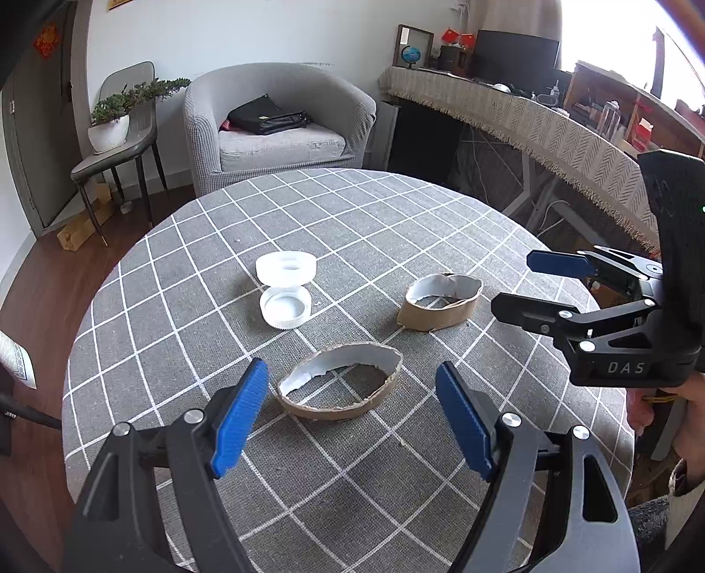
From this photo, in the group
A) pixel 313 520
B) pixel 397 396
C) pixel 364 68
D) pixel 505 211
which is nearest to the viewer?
pixel 313 520

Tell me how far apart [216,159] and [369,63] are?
3.559ft

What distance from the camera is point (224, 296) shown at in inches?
6.58

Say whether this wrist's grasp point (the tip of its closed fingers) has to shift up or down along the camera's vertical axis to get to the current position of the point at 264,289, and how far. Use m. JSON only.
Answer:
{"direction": "up", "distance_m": 0.036}

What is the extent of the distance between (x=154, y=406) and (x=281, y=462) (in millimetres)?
76

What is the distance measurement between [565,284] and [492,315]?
0.136 meters

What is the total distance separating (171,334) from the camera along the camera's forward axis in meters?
0.141

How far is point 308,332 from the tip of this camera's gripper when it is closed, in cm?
3.8

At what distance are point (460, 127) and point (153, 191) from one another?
1867 millimetres

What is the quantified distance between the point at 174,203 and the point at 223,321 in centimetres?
140.2

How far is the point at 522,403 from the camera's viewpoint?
0.136 metres

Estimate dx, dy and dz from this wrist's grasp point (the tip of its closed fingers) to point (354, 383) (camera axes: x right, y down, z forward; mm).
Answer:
(2, 14, 8)

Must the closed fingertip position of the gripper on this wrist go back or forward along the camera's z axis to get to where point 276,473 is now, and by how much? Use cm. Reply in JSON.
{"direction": "back", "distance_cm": 2.9}

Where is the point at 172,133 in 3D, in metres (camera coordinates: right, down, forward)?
(-0.948, -0.843, 1.026)

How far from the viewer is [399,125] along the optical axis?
4.035ft

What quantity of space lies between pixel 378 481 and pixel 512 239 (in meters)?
0.276

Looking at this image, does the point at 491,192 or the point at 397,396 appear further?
the point at 491,192

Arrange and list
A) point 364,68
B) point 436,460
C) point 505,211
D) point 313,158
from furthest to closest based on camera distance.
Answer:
point 364,68
point 505,211
point 313,158
point 436,460

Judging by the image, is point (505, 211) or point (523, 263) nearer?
point (523, 263)

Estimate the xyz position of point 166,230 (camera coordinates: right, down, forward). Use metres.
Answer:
(-0.172, -0.057, 0.207)

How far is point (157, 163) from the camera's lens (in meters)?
1.045

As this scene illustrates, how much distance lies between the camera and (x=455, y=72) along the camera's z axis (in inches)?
43.23

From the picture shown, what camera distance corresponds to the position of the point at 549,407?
0.435ft

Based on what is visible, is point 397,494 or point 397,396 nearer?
point 397,494

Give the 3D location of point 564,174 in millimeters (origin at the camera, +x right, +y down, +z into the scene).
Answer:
(608, -332, 533)

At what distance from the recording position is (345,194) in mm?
277

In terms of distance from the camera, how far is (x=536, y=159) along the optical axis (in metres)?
0.611
